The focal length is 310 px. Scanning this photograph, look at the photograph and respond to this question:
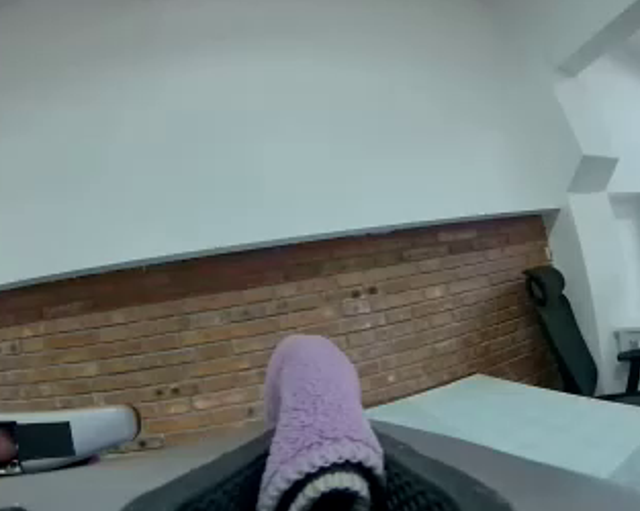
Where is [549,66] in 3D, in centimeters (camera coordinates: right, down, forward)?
(120.1, -101.6, 126.7)

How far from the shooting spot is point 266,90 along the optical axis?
3.731ft

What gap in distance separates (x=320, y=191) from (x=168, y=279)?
2.094 feet

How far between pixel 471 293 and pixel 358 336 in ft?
1.85

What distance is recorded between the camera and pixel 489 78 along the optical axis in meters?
1.41

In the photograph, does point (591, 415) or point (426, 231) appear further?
point (426, 231)

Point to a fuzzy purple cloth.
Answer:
(317, 456)

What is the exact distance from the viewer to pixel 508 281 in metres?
1.35

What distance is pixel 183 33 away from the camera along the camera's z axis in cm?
111.9

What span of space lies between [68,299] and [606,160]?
252.4cm

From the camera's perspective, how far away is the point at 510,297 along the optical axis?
4.369 ft

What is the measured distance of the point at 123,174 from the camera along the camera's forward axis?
3.179 ft

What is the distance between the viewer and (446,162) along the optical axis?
1.24 m

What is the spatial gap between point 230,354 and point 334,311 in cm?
41.8

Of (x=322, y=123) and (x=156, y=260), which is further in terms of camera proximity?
(x=322, y=123)

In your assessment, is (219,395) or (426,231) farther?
(426,231)

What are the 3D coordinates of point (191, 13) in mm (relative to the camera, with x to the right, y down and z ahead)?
(-585, -1102, 1149)

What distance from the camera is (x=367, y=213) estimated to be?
1.12m
